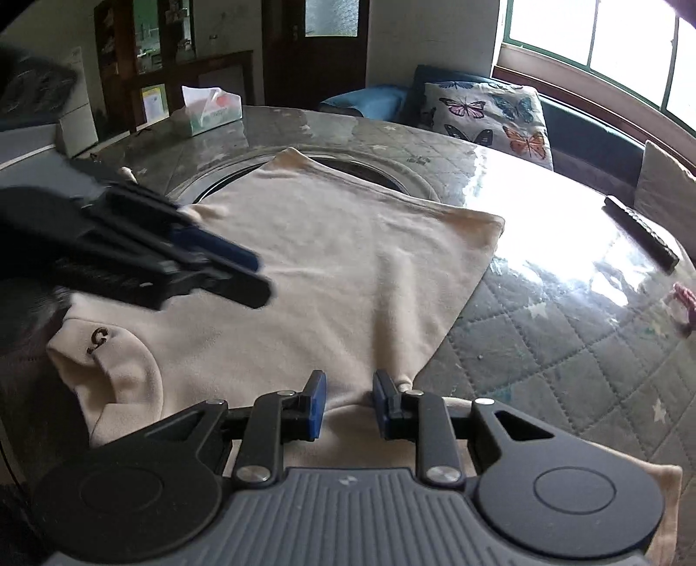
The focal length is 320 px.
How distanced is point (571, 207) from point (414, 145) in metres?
0.26

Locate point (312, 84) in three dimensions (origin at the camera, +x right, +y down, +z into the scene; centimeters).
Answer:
(-26.2, -163.6, 201.4)

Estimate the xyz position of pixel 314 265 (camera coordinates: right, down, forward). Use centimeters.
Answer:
(-2.5, -2.9, 24.5)

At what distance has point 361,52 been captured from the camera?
5.472 ft

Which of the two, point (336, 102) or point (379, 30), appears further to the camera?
point (379, 30)

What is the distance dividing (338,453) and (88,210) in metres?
0.16

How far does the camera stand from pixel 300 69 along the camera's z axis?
77.51 inches

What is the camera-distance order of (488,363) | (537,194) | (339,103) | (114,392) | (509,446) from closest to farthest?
(509,446) < (114,392) < (488,363) < (537,194) < (339,103)

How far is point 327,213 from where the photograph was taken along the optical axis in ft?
0.98

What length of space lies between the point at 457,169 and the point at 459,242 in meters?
0.19

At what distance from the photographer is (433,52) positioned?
1411 mm

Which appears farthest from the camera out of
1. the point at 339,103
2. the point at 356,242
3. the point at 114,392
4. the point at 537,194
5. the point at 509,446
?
the point at 339,103

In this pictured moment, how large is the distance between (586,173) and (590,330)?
165.3cm

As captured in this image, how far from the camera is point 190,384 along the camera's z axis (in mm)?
161

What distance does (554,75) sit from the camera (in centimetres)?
147.7

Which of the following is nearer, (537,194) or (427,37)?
(537,194)

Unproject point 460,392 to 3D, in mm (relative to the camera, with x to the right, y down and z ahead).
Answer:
(65, 52, 175)

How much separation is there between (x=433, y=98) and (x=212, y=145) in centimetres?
129.0

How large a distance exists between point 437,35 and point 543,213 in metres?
1.76

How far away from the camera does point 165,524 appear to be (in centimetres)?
3.7

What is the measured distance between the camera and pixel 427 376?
18.2cm

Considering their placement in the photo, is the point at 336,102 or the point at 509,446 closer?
the point at 509,446

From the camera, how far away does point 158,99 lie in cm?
299.3
